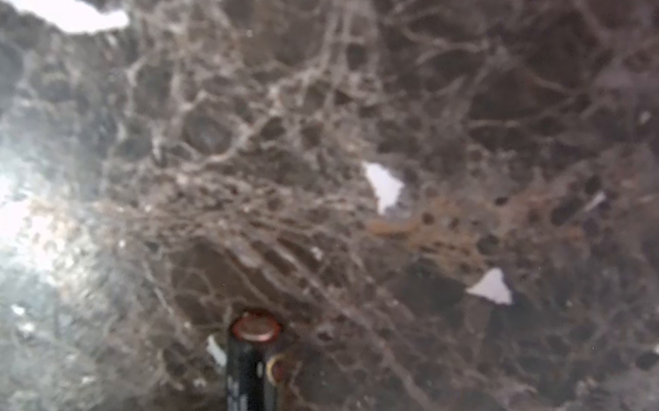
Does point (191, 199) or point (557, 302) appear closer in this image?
point (191, 199)

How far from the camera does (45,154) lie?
68 millimetres

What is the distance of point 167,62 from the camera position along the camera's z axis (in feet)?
0.23

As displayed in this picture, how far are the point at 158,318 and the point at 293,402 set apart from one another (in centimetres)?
3.0

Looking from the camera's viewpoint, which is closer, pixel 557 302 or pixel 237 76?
pixel 237 76

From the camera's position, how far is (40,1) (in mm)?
63

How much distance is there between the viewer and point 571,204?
0.298ft

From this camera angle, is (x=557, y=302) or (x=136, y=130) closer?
(x=136, y=130)

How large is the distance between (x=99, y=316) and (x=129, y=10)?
1.87 inches

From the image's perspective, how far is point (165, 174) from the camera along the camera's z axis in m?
0.07

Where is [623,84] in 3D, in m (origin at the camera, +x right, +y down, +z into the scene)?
(0.046, -0.018, 0.086)

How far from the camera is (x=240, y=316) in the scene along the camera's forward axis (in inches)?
3.20

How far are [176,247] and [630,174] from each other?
78mm

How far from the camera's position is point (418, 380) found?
3.75 inches

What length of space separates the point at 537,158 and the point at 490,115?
0.037ft

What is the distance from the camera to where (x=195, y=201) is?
7.6 centimetres

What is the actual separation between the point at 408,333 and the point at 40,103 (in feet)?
0.24

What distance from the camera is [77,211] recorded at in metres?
0.07

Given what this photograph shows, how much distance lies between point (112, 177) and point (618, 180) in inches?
3.35

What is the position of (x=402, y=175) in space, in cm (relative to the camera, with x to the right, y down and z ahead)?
(1.1, -0.4, 8.3)

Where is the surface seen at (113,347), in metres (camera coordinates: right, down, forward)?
(-0.039, 0.024, 0.080)
